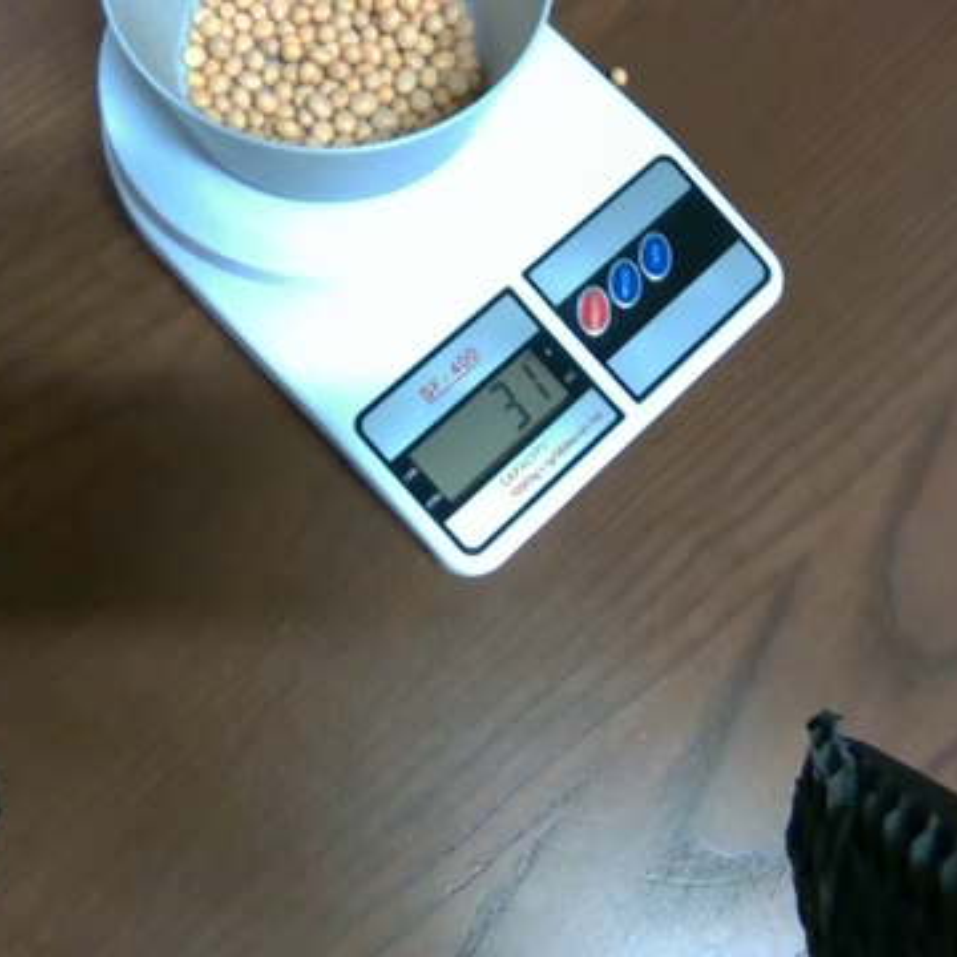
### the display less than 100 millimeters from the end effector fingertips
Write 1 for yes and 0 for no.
0

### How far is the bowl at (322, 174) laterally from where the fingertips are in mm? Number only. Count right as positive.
-19

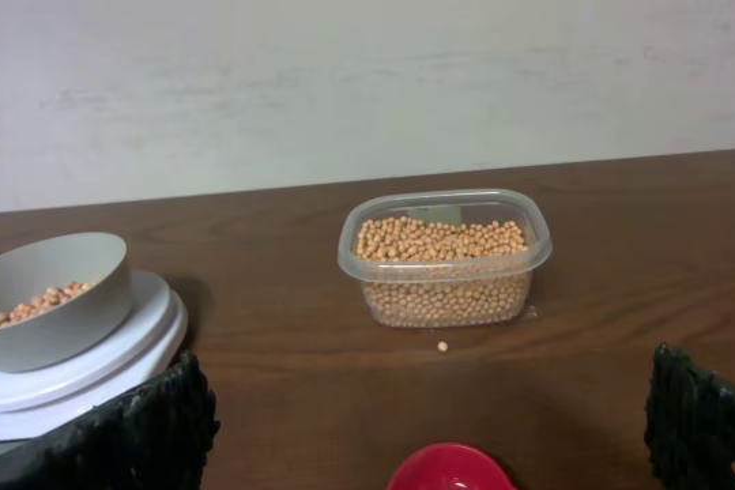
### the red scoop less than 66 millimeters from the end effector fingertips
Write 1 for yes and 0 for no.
0

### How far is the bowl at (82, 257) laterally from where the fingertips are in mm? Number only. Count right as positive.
-275

